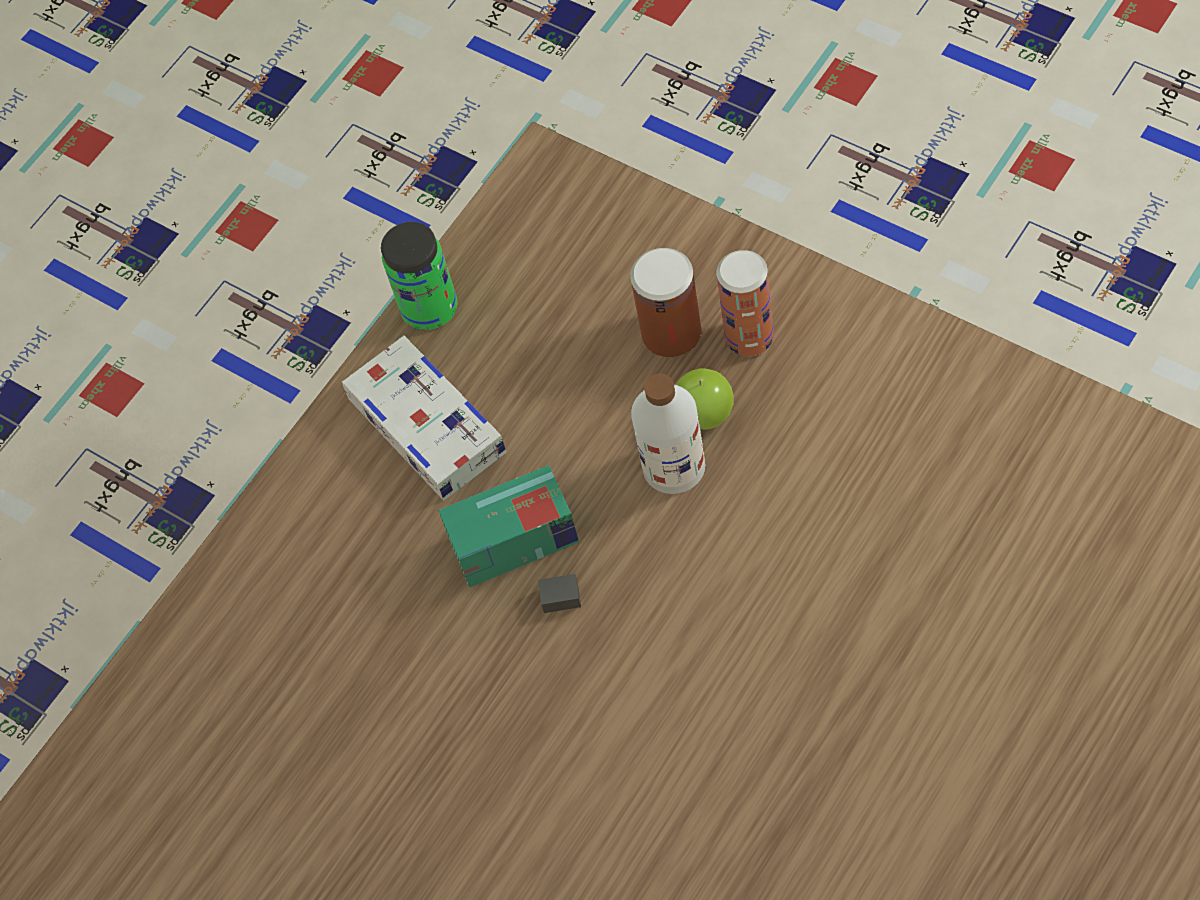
**Checking: how far is the bottle from my camera right now?
A: 7.5 feet
B: 3.5 feet**
A

**Please give distance of the bottle located at [668, 436] from the can located at [666, 302].
A: 0.3 feet
B: 0.5 feet
C: 1.1 feet
D: 2.4 feet**
B

**What depth would a depth sensor at the camera report for the box located at [509, 525]?
A: 5.1 feet
B: 2.4 feet
C: 7.6 feet
D: 3.5 feet**
C

**need width of the can located at [666, 302]
A: 0.4 feet
B: 0.2 feet**
B

**distance camera the can located at [666, 302]
A: 4.0 feet
B: 7.8 feet**
B

**Teleop here, how wide is the bottle so I can set the jaws?
A: 0.2 feet
B: 0.1 feet
C: 0.7 feet
D: 0.4 feet**
A

